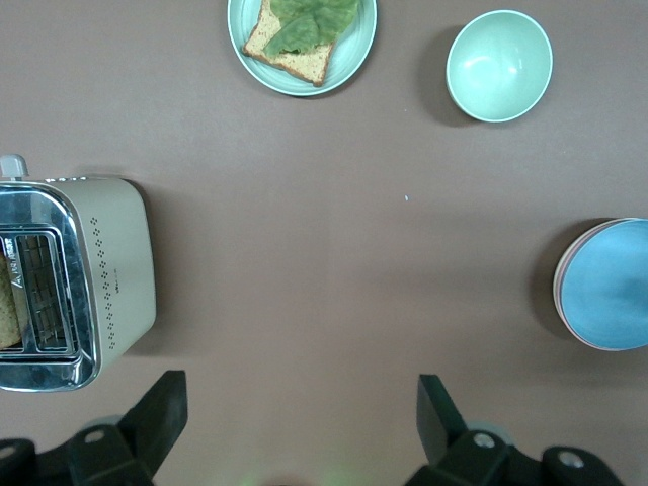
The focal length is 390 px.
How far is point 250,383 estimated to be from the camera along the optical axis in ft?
2.137

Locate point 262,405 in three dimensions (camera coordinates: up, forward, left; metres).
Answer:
(-0.267, 0.659, 0.109)

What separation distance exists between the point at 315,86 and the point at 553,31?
336 mm

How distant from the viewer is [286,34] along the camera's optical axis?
505 mm

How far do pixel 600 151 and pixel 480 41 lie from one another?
0.241 meters

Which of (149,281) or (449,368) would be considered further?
(449,368)

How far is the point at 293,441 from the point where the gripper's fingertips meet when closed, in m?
0.579

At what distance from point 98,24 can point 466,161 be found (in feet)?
1.821

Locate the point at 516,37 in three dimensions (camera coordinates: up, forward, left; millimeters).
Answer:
(275, 511, -249)

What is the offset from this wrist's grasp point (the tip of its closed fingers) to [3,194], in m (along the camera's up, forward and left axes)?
(0.119, 0.254, 0.337)

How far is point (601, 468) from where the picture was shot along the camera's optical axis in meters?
0.096

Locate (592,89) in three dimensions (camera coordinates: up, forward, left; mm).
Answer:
(223, 550, -375)

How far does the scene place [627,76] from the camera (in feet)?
1.789

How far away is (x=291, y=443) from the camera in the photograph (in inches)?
26.51

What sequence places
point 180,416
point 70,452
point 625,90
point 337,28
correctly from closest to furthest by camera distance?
point 70,452, point 180,416, point 337,28, point 625,90

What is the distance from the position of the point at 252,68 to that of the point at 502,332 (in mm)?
548

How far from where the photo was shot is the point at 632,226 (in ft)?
1.846

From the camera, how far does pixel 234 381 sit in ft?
2.137

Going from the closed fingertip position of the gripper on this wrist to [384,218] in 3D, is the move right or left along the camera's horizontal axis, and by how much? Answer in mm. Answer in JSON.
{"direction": "right", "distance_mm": 96}

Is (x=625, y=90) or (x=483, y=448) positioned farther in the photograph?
(x=625, y=90)

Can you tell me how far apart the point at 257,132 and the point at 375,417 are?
498 mm

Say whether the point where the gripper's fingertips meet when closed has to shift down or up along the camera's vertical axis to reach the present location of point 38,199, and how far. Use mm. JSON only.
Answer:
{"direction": "up", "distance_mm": 113}

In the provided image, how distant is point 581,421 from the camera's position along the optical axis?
0.653 metres

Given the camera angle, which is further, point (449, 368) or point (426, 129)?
point (449, 368)

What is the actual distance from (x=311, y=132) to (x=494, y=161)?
271mm

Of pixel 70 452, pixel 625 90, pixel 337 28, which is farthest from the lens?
pixel 625 90

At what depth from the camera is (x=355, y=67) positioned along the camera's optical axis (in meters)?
0.527
